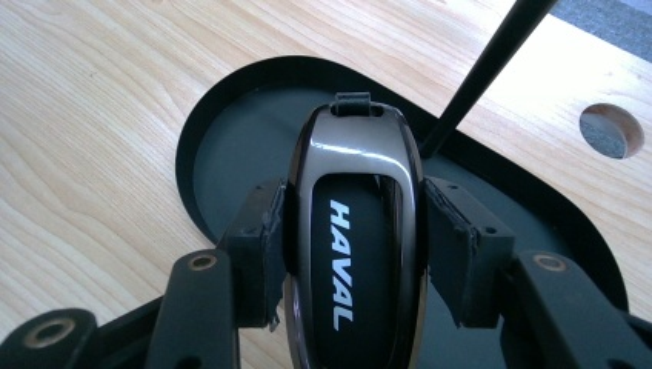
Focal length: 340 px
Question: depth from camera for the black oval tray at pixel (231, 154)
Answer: approx. 24.9 centimeters

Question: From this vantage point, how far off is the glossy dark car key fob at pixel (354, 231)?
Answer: approx. 9.0 centimeters

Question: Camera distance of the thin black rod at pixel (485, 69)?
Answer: approx. 15.6 centimeters

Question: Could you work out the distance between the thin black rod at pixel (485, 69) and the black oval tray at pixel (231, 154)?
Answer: approx. 17.5 centimeters

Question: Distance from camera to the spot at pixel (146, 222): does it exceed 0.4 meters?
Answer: no

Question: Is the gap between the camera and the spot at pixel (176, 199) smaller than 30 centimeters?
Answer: yes

